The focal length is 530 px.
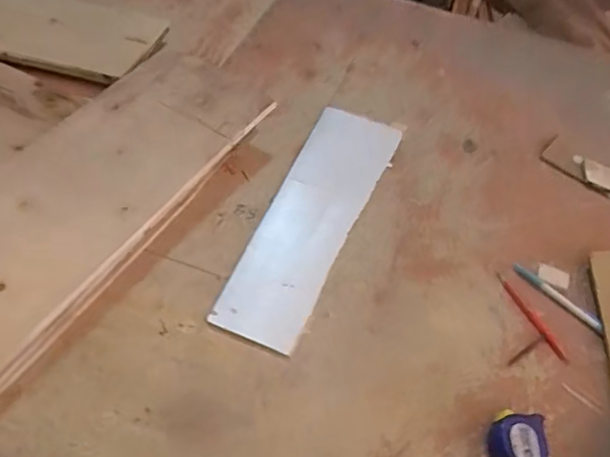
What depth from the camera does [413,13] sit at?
3.522 ft

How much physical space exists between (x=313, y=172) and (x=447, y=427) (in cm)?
39.1

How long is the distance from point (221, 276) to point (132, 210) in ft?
0.435

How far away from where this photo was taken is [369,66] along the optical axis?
3.073 feet

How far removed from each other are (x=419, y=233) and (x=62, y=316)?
453mm

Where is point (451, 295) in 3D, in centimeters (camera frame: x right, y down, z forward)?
(18.6, 8.4, 66.6)

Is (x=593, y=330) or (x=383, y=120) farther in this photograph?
(x=383, y=120)

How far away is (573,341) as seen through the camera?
64.0 cm

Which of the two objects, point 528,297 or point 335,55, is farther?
point 335,55

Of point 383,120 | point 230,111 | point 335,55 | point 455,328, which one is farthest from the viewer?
point 335,55

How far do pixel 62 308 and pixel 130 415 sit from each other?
0.439 feet

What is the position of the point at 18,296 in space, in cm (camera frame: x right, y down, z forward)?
(-30.2, 7.2, 55.4)

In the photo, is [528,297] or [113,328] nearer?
[113,328]

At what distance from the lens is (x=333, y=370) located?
0.586 meters

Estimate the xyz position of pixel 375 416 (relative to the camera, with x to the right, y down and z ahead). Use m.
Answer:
(0.075, 0.199, 0.557)

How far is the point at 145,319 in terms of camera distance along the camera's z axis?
0.599 meters

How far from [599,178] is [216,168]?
59.7 cm

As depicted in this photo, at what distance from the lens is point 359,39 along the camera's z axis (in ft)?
3.221

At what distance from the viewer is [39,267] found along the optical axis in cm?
56.5

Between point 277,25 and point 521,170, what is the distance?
523 millimetres

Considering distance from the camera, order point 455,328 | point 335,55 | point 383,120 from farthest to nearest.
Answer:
point 335,55, point 383,120, point 455,328

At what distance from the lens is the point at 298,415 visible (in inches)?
21.71

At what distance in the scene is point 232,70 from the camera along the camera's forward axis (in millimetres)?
910
